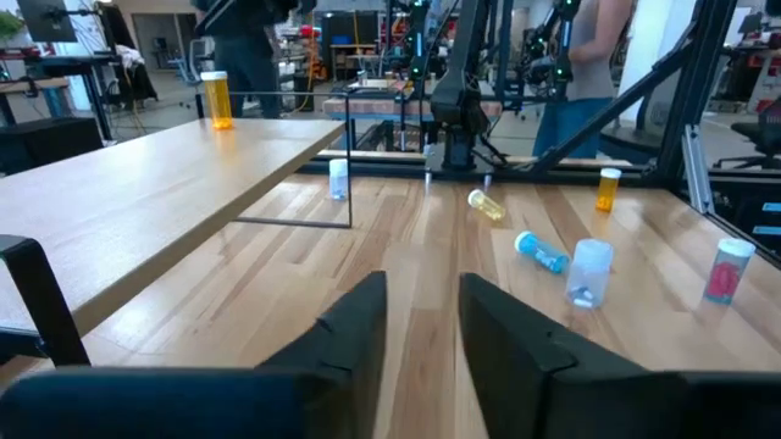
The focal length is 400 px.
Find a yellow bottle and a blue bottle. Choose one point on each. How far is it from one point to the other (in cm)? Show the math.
Yellow bottle: at (478, 200), depth ≈ 60.1 cm
Blue bottle: at (530, 245), depth ≈ 47.0 cm
Difference across the image ≈ 6.9 cm
Depth difference = 60.1 − 47.0 = 13.1 cm
Distance = √(difference across the image² + depth difference²) = √(6.9² + 13.1²) = 14.8 cm
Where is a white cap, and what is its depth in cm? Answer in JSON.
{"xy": [734, 245], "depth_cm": 36.9}
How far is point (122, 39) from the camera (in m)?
3.631
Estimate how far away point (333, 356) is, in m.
0.061
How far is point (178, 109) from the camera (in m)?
3.990
